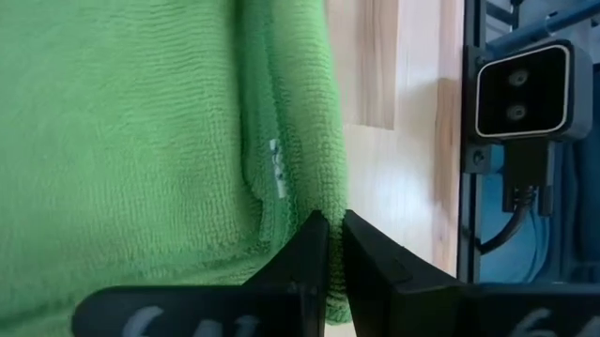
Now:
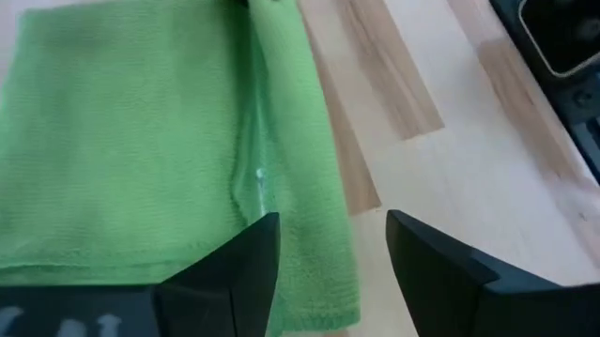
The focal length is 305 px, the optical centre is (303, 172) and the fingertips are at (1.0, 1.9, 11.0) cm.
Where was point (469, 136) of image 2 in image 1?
[404, 147]
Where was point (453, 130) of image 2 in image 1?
[397, 136]
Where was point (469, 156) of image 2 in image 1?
[398, 163]
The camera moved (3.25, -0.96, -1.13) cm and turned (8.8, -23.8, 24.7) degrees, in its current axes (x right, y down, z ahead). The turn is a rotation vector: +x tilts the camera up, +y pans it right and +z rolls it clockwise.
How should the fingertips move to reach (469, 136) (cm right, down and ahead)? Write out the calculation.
Match in image 1: (404, 147)
Lens distortion: small
Without the rotation = (404, 147) rotated by (-8.8, 23.8, -24.7) degrees = (555, 111)
Parallax in x = 555 − 469 = 86 px
Pixels from centre = 555 − 303 = 252 px
Depth = (focal length × move right − pixels from centre × move ahead) ÷ parallax = (305 × 3.25 − 252 × (-1.13)) ÷ 86 = (991.25 − (-284.76)) ÷ 86 = 1276.01 ÷ 86 = 14.8 cm
Right of the camera = (x − centre x) × depth ÷ focal length = (469 − 303) × 14.8 ÷ 305 = 8.1 cm
Down from the camera = (y − centre y) × depth ÷ focal length = (136 − 172) × 14.8 ÷ 305 = -1.7 cm
Offset = (right, down, depth) − fingertips = (8.1, -1.7, 14.8) − (1.0, 1.9, 11.0) = (7.1, -3.6, 3.8) cm
Would closing now pinch that exact spot? no
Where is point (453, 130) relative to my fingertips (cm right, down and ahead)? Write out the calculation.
Match in image 1: (397, 136)
Lens distortion: small
Without the rotation = (397, 136) rotated by (-8.8, 23.8, -24.7) degrees = (538, 104)
Parallax in x = 538 − 453 = 85 px
Pixels from centre = 538 − 303 = 235 px
Depth = (focal length × move right − pixels from centre × move ahead) ÷ parallax = (305 × 3.25 − 235 × (-1.13)) ÷ 85 = (991.25 − (-265.55)) ÷ 85 = 1256.8 ÷ 85 = 14.8 cm
Right of the camera = (x − centre x) × depth ÷ focal length = (453 − 303) × 14.8 ÷ 305 = 7.3 cm
Down from the camera = (y − centre y) × depth ÷ focal length = (130 − 172) × 14.8 ÷ 305 = -2.0 cm
Offset = (right, down, depth) − fingertips = (7.3, -2.0, 14.8) − (1.0, 1.9, 11.0) = (6.3, -3.9, 3.8) cm
Would closing now pinch that exact spot? no
